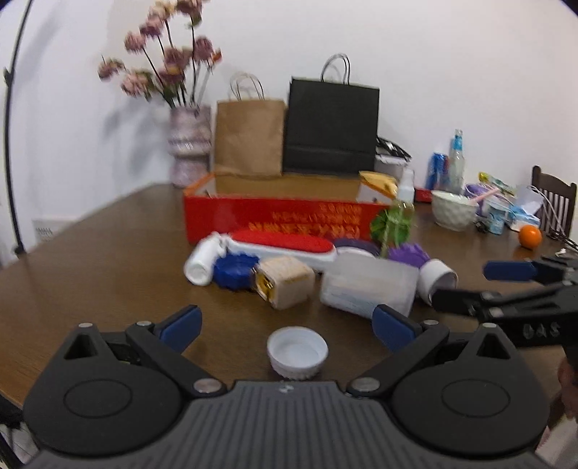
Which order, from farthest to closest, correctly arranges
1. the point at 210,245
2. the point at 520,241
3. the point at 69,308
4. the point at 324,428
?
the point at 520,241 > the point at 210,245 > the point at 69,308 > the point at 324,428

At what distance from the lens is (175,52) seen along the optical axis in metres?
0.503

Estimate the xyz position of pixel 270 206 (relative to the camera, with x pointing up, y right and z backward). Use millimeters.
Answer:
(44, -23, -352)

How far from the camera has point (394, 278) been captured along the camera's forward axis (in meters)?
0.226

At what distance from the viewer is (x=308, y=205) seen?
0.358m

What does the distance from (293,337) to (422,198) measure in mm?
739

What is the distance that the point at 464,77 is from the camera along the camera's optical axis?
0.696 m

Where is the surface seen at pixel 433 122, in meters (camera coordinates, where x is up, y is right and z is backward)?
(0.406, 0.501, -0.770)

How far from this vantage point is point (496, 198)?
0.562m

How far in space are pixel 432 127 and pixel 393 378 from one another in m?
0.955

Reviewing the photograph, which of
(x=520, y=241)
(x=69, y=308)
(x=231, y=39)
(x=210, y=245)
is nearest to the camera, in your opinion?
(x=69, y=308)

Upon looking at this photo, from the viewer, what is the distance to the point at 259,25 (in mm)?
652

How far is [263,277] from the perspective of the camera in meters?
0.249

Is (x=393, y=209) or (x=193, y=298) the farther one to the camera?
(x=393, y=209)

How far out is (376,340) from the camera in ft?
0.673

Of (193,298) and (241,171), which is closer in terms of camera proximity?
(193,298)

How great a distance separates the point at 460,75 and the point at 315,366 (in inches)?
41.78

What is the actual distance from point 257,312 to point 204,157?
0.623m

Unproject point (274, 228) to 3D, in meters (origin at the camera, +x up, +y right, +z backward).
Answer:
(0.016, -0.018, -0.366)

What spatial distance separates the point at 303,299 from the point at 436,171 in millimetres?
771

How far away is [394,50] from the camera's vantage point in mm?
680

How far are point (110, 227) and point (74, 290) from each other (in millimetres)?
214

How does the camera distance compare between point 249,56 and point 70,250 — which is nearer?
point 70,250
